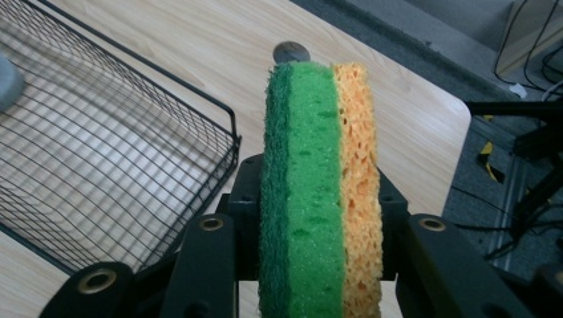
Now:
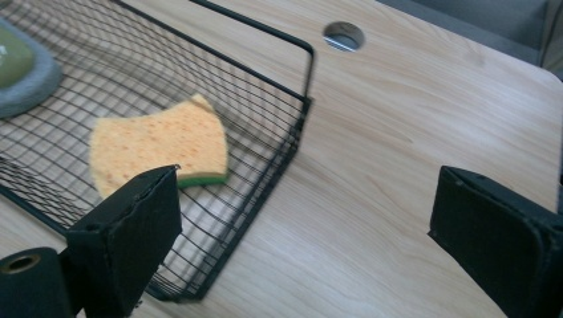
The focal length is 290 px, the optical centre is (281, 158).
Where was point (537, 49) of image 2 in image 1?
[495, 50]
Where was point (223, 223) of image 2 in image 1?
[169, 226]
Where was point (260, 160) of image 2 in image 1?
[204, 175]
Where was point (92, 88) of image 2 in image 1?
[54, 98]
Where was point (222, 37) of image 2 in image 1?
[179, 52]
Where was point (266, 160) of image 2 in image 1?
[208, 175]
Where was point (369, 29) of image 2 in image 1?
[315, 51]
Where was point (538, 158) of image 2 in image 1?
[436, 177]
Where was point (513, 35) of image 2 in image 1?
[476, 34]
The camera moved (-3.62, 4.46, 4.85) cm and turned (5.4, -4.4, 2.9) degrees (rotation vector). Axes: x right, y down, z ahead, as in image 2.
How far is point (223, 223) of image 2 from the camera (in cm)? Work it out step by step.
Match in image 1: (169, 226)
Lens distortion: small
Without the rotation = (169, 226) rotated by (-5.4, 4.4, -2.9) degrees = (195, 258)
Shift in y = 258 - 223 = 35 px
Pixels from centre = 258 - 158 = 100 px
Depth = (focal length * move down - pixels from centre * move ahead) / shift = (290 * 4.46 - 100 * 4.85) / 35 = (1293.4 - 485) / 35 = 808.4 / 35 = 23.1 cm
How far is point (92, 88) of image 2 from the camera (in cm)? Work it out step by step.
Match in image 1: (54, 98)
Lens distortion: small
Without the rotation = (54, 98) rotated by (-5.4, 4.4, -2.9) degrees = (89, 139)
Shift in y = 139 - 88 = 51 px
Pixels from centre = 139 - 158 = -19 px
Depth = (focal length * move down - pixels from centre * move ahead) / shift = (290 * 4.46 - (-19) * 4.85) / 51 = (1293.4 - (-92.15)) / 51 = 1385.55 / 51 = 27.2 cm
